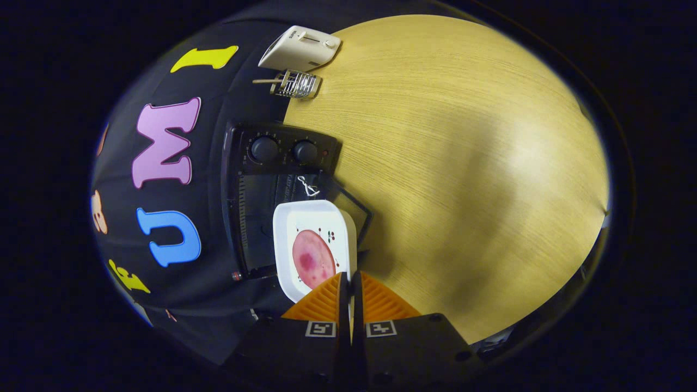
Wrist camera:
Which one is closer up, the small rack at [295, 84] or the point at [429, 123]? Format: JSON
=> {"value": "point at [429, 123]"}
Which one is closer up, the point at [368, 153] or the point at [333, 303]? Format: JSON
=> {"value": "point at [333, 303]"}
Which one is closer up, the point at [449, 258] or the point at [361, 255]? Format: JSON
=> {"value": "point at [449, 258]"}
